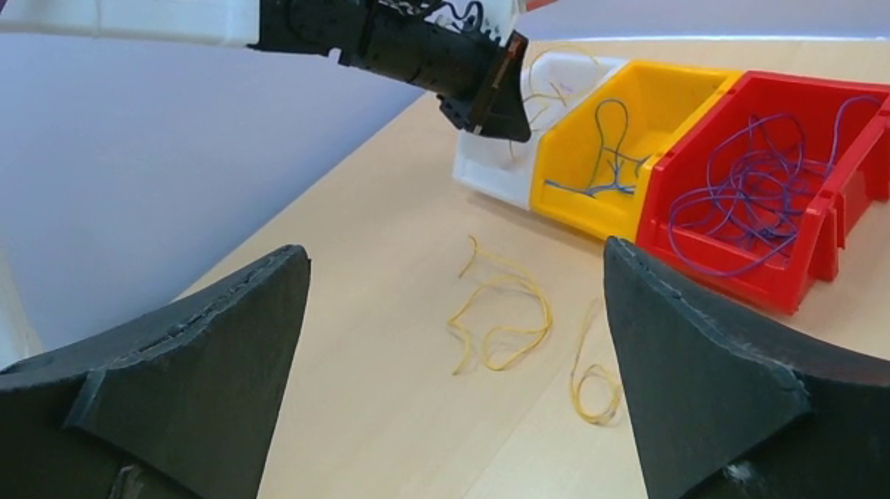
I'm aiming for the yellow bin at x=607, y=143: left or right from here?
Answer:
Confirmed: right.
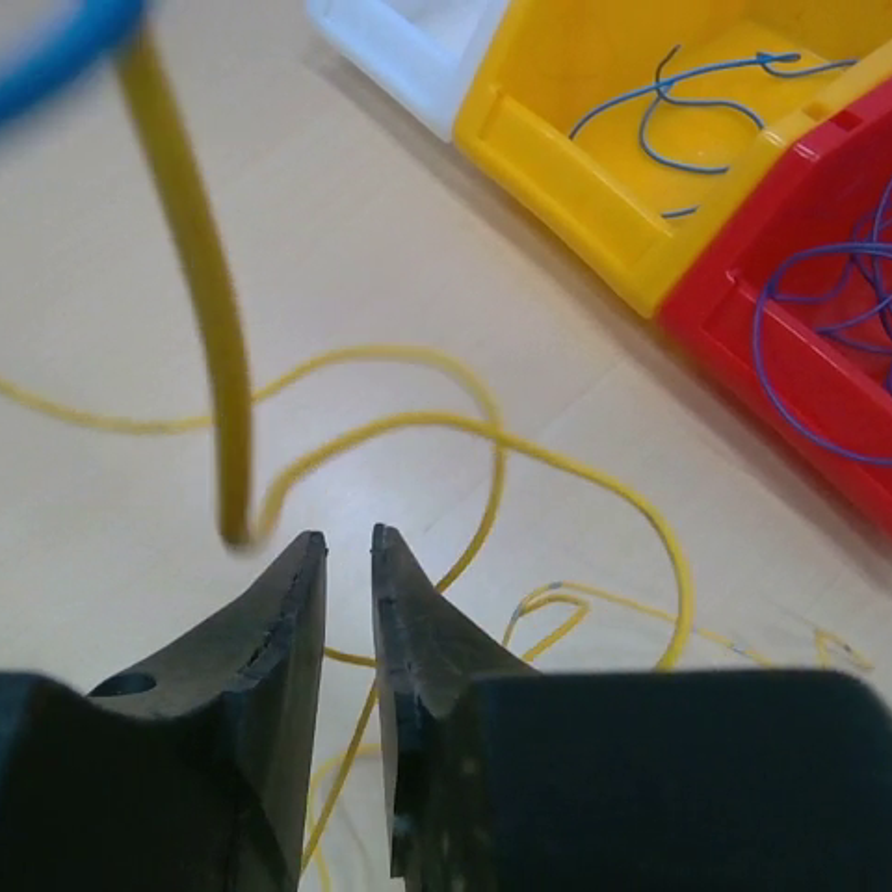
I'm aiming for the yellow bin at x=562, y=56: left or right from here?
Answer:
Confirmed: right.
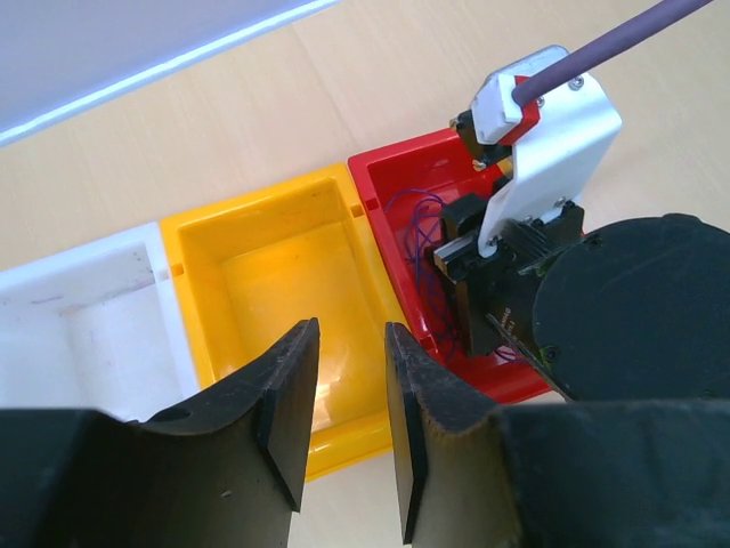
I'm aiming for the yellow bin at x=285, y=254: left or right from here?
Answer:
Confirmed: left.
